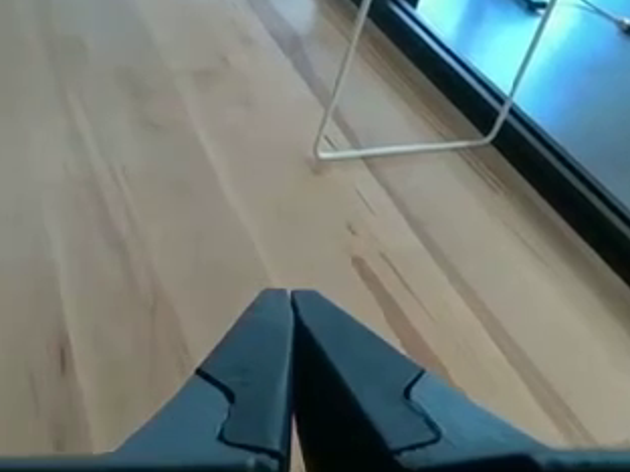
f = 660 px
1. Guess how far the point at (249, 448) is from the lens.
The depth is 0.060 m.
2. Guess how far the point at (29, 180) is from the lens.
The depth is 0.302 m.
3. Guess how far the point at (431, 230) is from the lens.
The depth is 0.351 m.
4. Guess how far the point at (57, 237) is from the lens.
The depth is 0.281 m.
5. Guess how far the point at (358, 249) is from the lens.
The depth is 0.326 m.
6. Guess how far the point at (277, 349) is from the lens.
The depth is 0.082 m.
